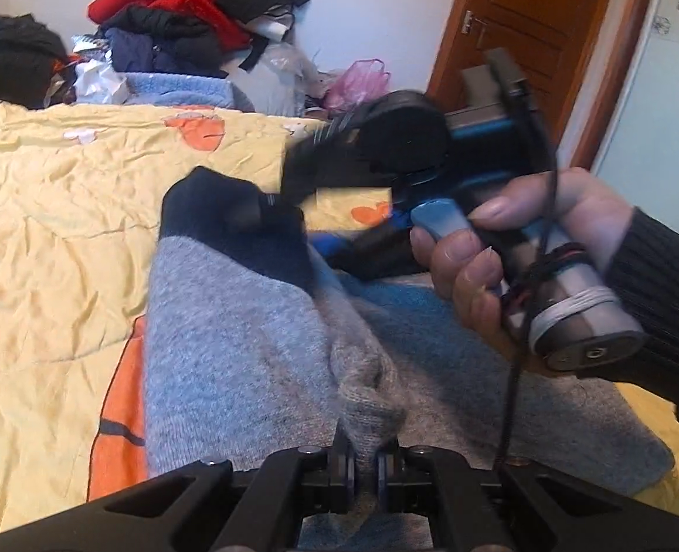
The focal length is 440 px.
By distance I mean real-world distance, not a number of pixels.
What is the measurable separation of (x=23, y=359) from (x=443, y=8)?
2537 millimetres

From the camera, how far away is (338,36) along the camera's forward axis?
215.1cm

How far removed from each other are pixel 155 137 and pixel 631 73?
57.59 inches

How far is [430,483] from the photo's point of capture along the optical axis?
8.7 cm

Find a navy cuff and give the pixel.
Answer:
(230, 225)

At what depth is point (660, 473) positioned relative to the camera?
0.661 ft

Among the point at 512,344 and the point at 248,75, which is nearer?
the point at 512,344

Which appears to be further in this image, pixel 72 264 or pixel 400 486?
pixel 72 264

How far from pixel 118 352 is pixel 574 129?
278.4cm

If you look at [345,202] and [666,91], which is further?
[666,91]

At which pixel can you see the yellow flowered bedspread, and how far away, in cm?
[16, 237], 29.0 cm

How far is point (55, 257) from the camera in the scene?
11.17 inches

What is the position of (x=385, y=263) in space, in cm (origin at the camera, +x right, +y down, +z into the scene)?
(2.8, -0.8, 26.9)

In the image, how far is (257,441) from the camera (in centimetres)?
13.6

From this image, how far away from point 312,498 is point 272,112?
188.2 cm

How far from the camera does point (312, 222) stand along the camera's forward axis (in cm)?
41.1

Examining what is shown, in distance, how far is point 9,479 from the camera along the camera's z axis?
0.144 metres

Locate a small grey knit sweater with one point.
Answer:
(230, 366)

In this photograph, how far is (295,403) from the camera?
15.0 cm

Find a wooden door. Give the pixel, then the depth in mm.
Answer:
(532, 20), 2049 mm

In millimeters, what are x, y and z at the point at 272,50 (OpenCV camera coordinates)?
(-310, -1028, 1797)
